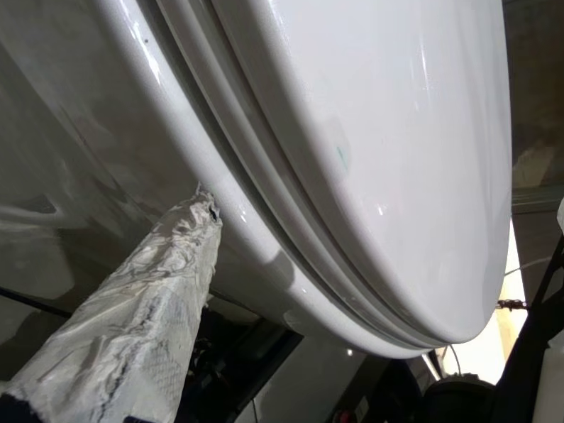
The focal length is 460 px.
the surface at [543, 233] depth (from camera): 0.943 m
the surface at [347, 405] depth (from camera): 0.513 m
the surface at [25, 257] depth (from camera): 0.499 m
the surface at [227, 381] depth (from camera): 0.408 m
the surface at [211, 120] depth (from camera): 0.140 m
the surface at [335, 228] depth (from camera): 0.169 m
